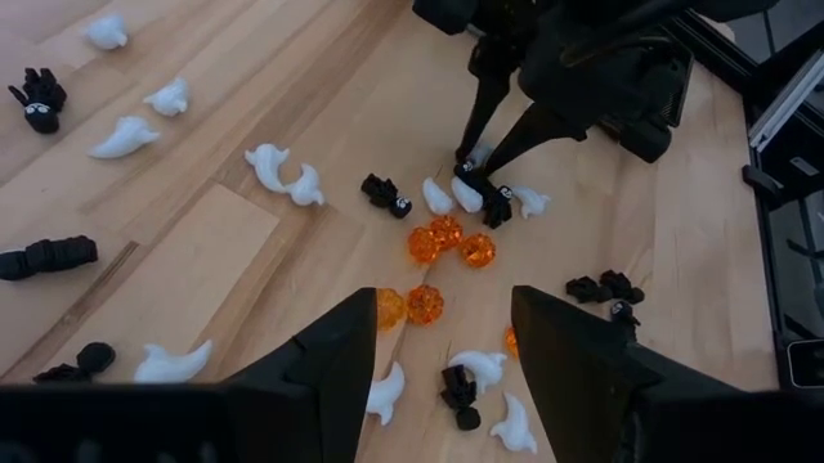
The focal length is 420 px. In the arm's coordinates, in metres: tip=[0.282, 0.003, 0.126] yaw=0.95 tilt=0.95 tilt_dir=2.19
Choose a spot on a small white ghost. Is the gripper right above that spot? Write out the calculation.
Small white ghost: at (133, 134)
Where the gripper would land: (331, 391)
Offset right in the picture ~ -0.123 m
Offset up in the picture ~ 0.119 m
Picture right, in the arm's axes = (cos(yaw), sin(yaw)) = (cos(0.95), sin(0.95)) = (0.582, 0.813)
Picture up, in the arm's axes = (-sin(yaw), cos(yaw)) = (-0.813, 0.582)
Move = offset right * picture right + offset up * picture up = -0.123 * (0.582, 0.813) + 0.119 * (-0.813, 0.582) = (-0.168, -0.031) m
Goal = tip + move = (0.282, 0.003) + (-0.168, -0.031) = (0.114, -0.028) m
Length of the move = sqrt((-0.168)**2 + (-0.031)**2) = 0.171 m
Lined up (within 0.02 m)? 0.171 >= 0.02, so no
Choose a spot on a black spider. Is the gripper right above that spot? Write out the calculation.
Black spider: at (44, 98)
Where the gripper would land: (331, 391)
Offset right in the picture ~ -0.165 m
Offset up in the picture ~ 0.127 m
Picture right, in the arm's axes = (cos(yaw), sin(yaw)) = (cos(0.95), sin(0.95)) = (0.582, 0.813)
Picture up, in the arm's axes = (-sin(yaw), cos(yaw)) = (-0.813, 0.582)
Move = offset right * picture right + offset up * picture up = -0.165 * (0.582, 0.813) + 0.127 * (-0.813, 0.582) = (-0.199, -0.060) m
Goal = tip + move = (0.282, 0.003) + (-0.199, -0.060) = (0.083, -0.057) m
Length of the move = sqrt((-0.199)**2 + (-0.060)**2) = 0.208 m
Lined up (within 0.02 m)? 0.208 >= 0.02, so no
